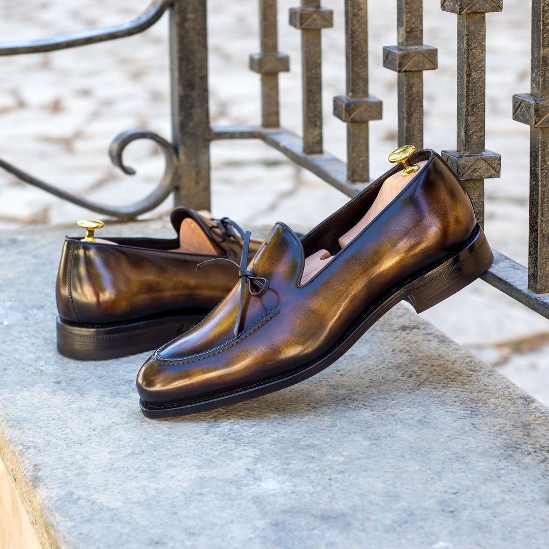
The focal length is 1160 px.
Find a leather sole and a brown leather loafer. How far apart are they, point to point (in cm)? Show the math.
Leather sole: pixel (408, 290), depth ≈ 84.6 cm
Brown leather loafer: pixel (323, 303), depth ≈ 82.7 cm
Gap in the image plane ≈ 6.4 cm
Depth gap = 84.6 − 82.7 = 1.9 cm
Straight-line distance = √(gap in the image plane² + depth gap²) = √(6.4² + 1.9²) = 6.7 cm
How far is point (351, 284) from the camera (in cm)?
83.1
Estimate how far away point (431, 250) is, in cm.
83.6
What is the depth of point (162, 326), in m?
0.949
